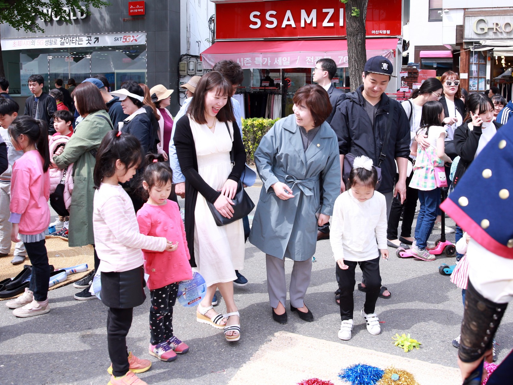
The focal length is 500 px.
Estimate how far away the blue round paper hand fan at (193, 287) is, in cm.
344.7
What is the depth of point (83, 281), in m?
4.641
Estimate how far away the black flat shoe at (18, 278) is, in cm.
455.1
